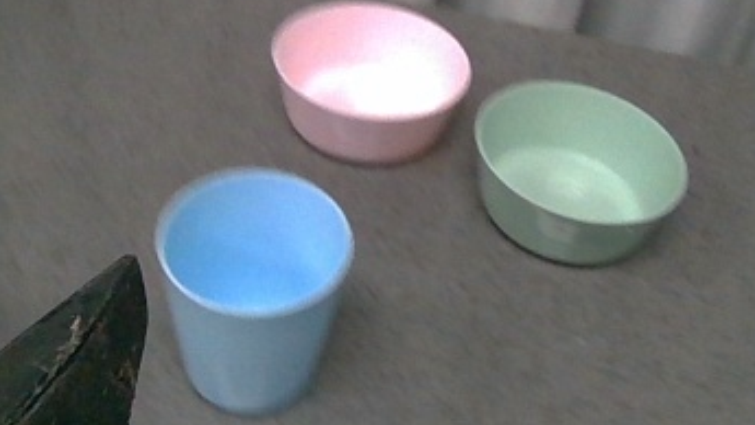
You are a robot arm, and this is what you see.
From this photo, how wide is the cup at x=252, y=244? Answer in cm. 6.4 centimetres
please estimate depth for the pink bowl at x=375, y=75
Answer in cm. 58.8 centimetres
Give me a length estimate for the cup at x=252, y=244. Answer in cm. 10.4 centimetres
